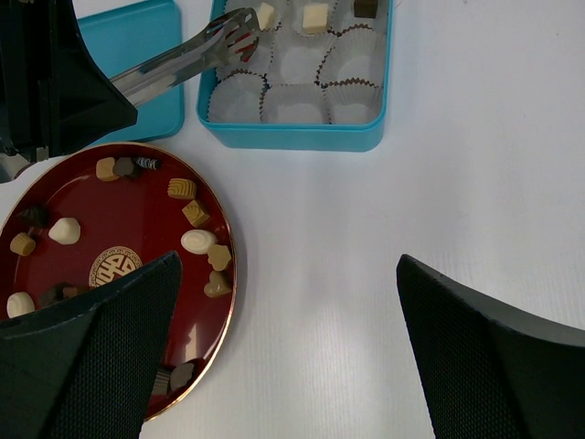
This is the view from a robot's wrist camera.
1. If one arm comes in from the left edge of the photo and another from the right, which arm is nearer to the red plate at column 126, row 214, left or right?
Left
2. If you guide a person facing the camera toward the red plate at column 126, row 214 by clock directions, with 12 straight ahead, is it closer to 9 o'clock or 3 o'clock?
3 o'clock
